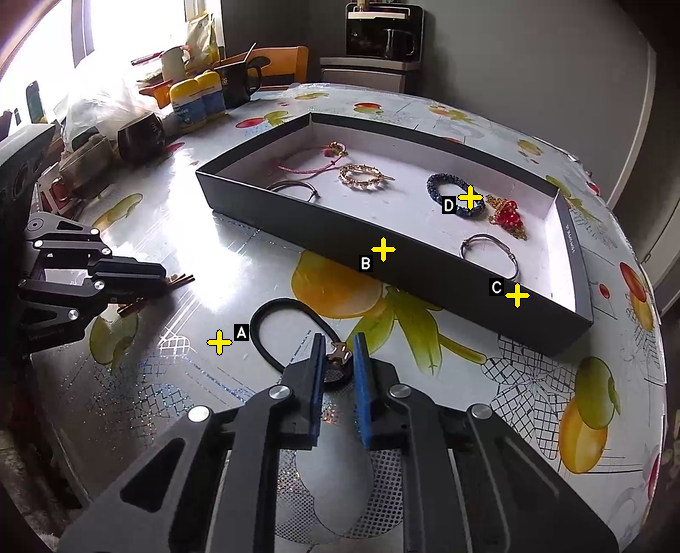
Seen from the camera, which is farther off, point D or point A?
Point D
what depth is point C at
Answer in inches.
4.2 in
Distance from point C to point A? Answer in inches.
6.3 in
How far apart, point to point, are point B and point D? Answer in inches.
5.6 in
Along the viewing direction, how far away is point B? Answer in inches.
5.4 in
